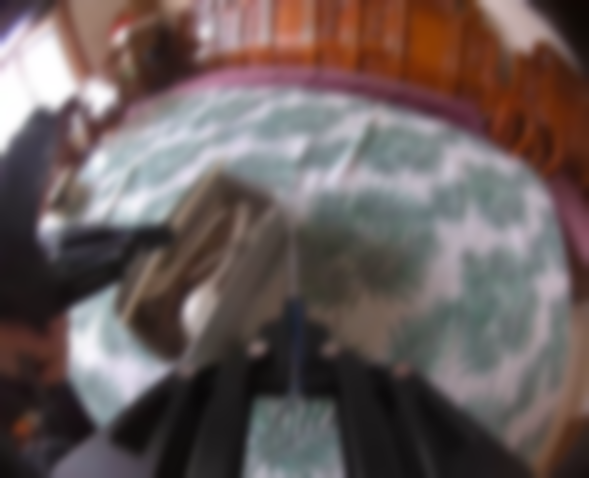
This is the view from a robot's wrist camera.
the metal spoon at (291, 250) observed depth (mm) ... 245
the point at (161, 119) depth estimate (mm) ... 526
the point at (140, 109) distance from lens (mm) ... 958
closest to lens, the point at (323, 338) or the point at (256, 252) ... point at (323, 338)
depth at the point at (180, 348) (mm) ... 203
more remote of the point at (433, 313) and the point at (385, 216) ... point at (385, 216)
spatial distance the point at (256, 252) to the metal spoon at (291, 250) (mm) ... 51
